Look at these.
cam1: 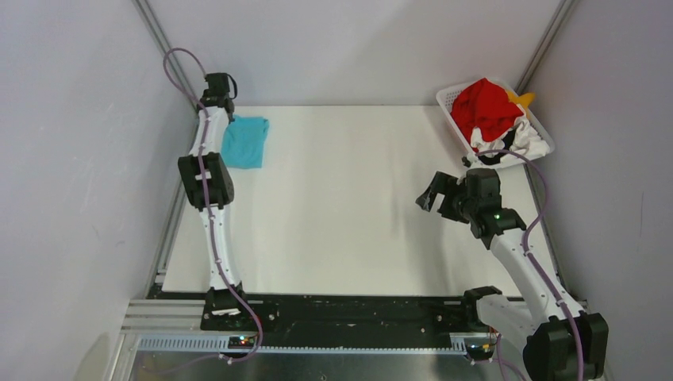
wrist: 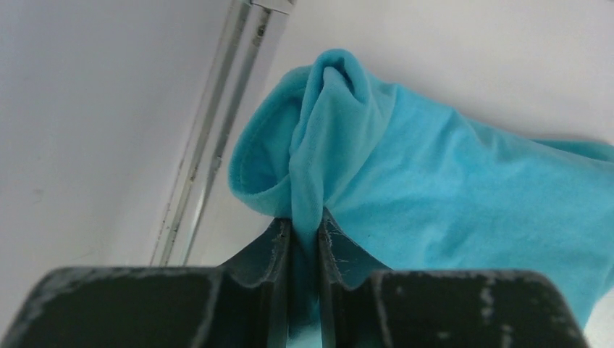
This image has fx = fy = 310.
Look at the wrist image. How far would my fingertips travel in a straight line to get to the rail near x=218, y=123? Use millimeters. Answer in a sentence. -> That's about 145 mm.
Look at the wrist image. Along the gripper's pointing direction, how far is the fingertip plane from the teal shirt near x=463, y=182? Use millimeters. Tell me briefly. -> 32 mm.
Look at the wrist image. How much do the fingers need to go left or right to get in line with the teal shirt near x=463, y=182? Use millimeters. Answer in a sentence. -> That's 93 mm right.
